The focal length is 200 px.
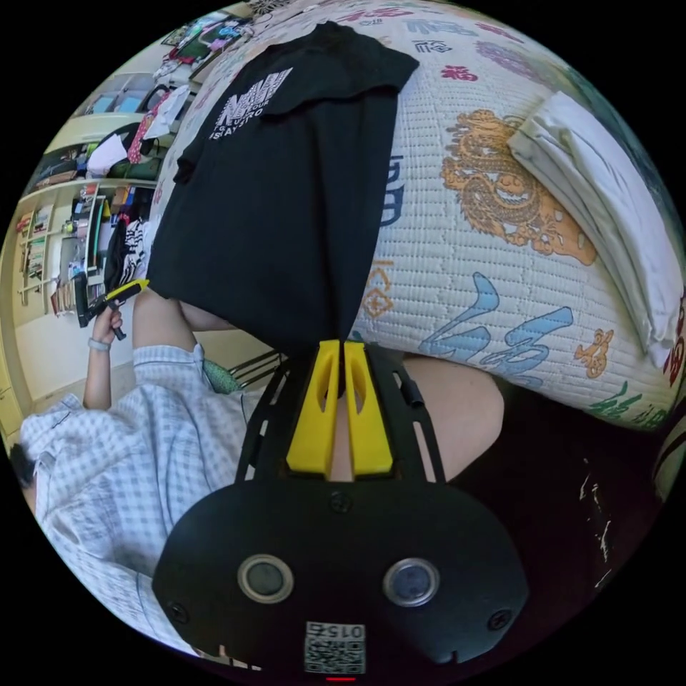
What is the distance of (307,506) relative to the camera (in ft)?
0.14

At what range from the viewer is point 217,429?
27.1 cm

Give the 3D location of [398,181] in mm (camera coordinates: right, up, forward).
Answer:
(56, 164, 154)

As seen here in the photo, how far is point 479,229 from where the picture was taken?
0.13 metres

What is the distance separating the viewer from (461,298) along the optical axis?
158 mm

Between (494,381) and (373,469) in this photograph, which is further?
(494,381)

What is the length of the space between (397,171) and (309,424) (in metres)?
0.23

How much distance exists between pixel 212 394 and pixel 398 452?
40.9 cm

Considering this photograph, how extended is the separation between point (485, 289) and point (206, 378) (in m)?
0.51

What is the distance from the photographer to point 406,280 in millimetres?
177

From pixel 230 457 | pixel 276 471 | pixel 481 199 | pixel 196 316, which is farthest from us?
pixel 196 316

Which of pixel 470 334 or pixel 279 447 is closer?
pixel 279 447

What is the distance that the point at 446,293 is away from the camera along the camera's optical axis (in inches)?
6.41

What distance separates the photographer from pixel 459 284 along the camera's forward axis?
155mm

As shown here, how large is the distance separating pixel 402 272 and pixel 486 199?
0.11m

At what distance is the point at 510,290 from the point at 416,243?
9.6 centimetres

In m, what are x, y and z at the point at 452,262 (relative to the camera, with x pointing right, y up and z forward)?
(0.099, 0.076, 0.153)

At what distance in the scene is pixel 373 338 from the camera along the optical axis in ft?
0.76

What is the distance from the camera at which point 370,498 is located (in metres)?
0.04

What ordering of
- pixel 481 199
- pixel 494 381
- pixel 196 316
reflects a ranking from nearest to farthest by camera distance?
pixel 481 199
pixel 494 381
pixel 196 316

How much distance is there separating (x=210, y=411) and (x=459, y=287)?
398 millimetres

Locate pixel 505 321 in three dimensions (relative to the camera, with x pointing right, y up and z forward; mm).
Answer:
(148, 24, 145)

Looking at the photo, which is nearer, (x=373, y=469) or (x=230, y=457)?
(x=373, y=469)
